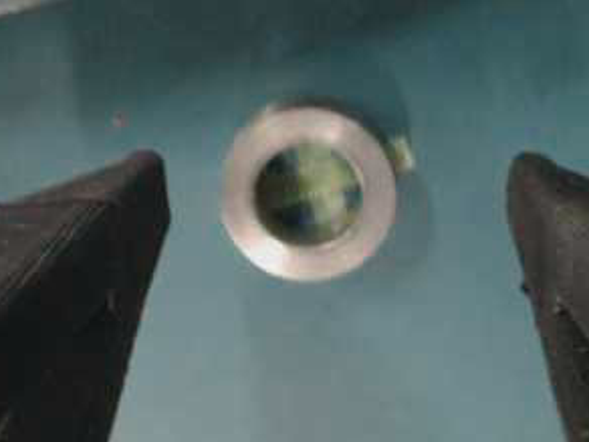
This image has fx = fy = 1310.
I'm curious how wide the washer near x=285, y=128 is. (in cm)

2.5 centimeters.

